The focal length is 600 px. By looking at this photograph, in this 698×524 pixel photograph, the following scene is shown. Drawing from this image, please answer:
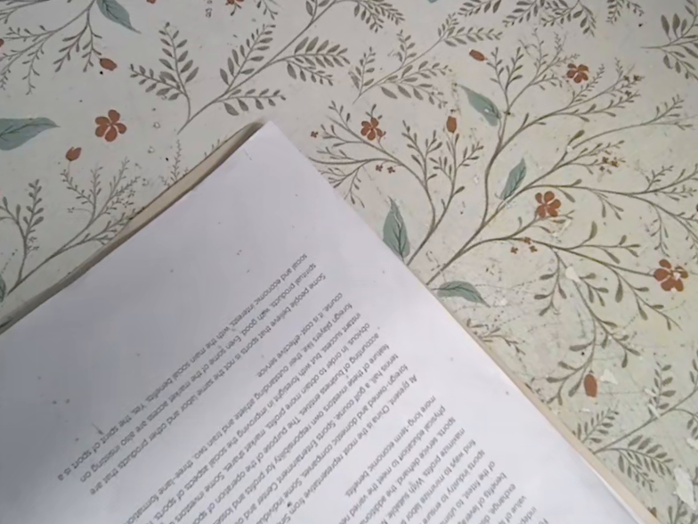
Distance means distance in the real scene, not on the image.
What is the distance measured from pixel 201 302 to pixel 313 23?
17.3cm

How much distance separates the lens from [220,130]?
1.061ft

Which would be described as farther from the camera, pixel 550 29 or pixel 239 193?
pixel 550 29

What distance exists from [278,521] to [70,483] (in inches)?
3.58

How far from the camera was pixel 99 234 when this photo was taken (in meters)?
0.29

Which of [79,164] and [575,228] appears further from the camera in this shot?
[575,228]

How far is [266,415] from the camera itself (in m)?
0.28

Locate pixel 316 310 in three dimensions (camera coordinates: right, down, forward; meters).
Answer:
(-0.016, 0.022, 0.296)

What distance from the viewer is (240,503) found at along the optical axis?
26.5 centimetres

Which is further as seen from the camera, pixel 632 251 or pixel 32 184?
pixel 632 251

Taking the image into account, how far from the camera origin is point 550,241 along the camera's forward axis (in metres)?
0.34

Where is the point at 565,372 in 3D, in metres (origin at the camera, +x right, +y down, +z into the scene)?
(0.110, 0.053, 0.314)

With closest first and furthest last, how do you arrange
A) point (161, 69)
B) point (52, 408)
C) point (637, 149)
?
point (52, 408) < point (161, 69) < point (637, 149)

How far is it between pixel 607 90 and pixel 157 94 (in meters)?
0.27

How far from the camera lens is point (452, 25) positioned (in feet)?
1.22

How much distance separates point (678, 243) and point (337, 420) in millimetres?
217

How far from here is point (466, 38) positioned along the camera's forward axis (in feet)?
1.21

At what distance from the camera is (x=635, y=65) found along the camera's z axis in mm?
384

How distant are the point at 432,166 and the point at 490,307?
7.9 centimetres

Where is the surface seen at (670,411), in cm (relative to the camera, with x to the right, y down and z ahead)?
(16.4, 7.1, 31.7)

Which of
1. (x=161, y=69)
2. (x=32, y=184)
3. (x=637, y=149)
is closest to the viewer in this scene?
(x=32, y=184)

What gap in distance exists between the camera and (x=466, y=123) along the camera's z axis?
0.35m

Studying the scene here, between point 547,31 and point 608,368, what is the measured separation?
19.7 centimetres
